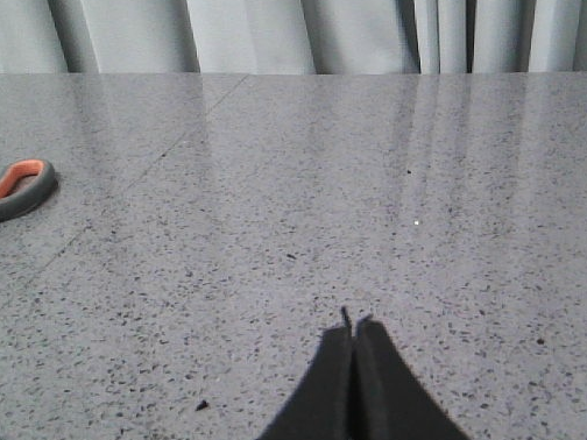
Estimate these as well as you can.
Along the gripper's forward direction, how far do the fingertips have left to the scissors near column 27, row 183?
A: 0.173m
B: 0.112m
C: 0.268m
Answer: C: 0.268m
Sideways, where's the scissors near column 27, row 183 compared to the fingertips?
A: 0.214m to the right
B: 0.214m to the left
Answer: B: 0.214m to the left
